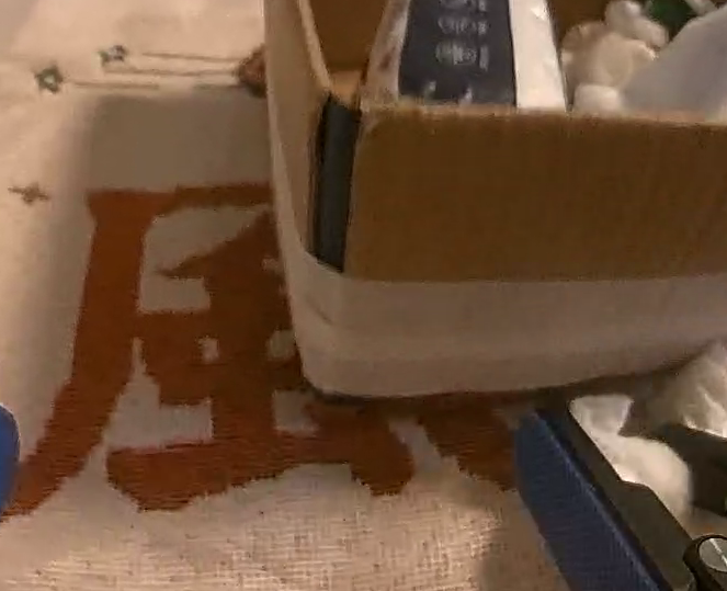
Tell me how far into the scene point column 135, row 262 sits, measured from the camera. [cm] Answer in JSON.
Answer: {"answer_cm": 22.4}
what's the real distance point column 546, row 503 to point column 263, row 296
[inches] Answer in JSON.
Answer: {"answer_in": 5.4}
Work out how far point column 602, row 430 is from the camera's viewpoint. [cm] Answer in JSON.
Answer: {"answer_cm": 16.1}
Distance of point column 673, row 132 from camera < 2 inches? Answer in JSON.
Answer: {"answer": false}
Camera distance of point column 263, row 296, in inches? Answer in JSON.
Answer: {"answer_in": 8.7}
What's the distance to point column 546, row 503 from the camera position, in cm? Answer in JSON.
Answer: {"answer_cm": 10.6}
